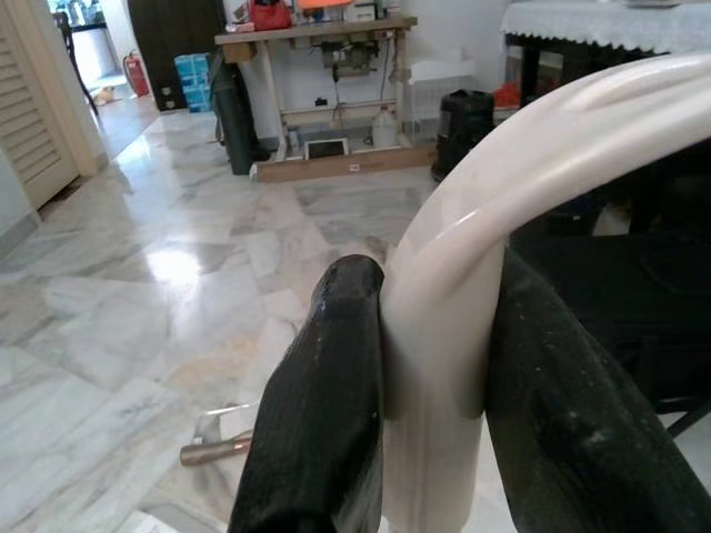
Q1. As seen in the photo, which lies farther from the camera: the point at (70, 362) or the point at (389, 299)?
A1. The point at (70, 362).

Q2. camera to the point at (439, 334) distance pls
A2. About 69 millimetres.

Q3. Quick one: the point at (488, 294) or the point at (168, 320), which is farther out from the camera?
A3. The point at (168, 320).

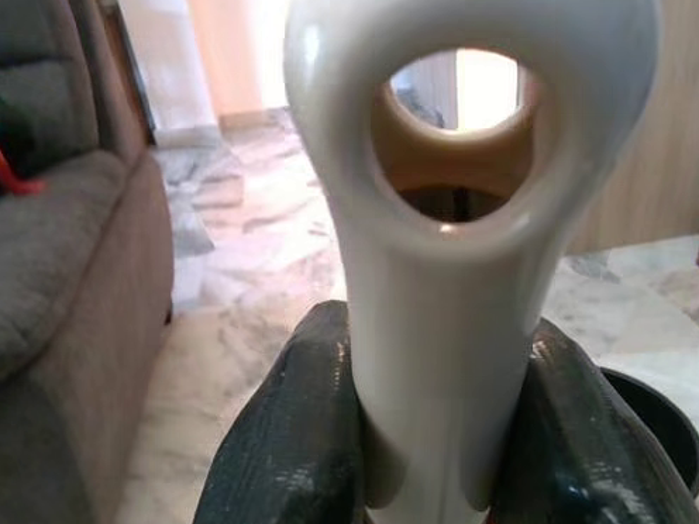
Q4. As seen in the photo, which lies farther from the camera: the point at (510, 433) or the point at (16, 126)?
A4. The point at (16, 126).

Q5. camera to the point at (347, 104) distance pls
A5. About 63 millimetres.

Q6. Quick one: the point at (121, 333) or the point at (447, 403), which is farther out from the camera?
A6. The point at (121, 333).

